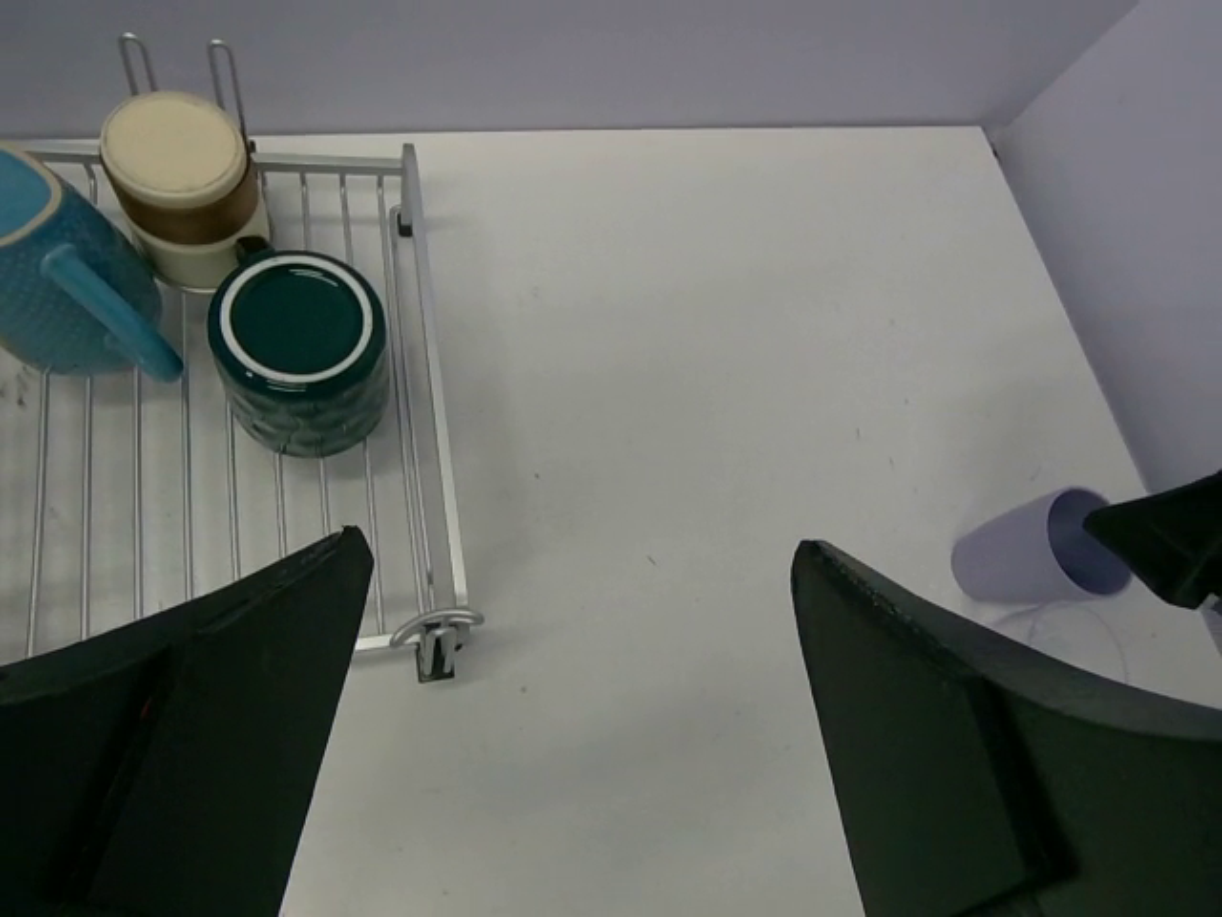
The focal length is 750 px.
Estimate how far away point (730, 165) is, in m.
0.65
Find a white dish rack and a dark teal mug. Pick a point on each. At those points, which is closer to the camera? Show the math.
White dish rack: pixel (142, 501), depth ≈ 43.3 cm
Dark teal mug: pixel (294, 316), depth ≈ 36.2 cm
Compare the depths: 36.2 < 43.3
Closer to the camera: dark teal mug
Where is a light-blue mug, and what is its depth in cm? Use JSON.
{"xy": [79, 291], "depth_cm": 33.8}
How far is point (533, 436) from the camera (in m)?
0.52
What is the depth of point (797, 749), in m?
0.51
